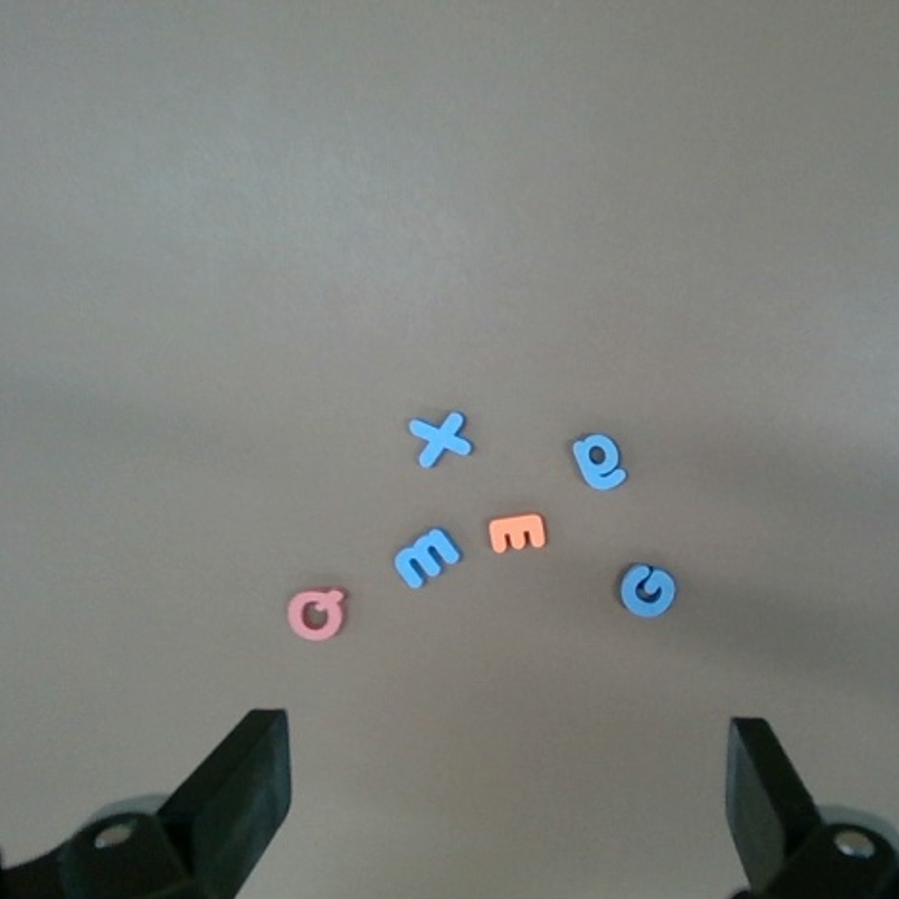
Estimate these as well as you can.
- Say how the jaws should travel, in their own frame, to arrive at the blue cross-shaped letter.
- 58 millimetres to the left, 57 millimetres up, 282 millimetres forward
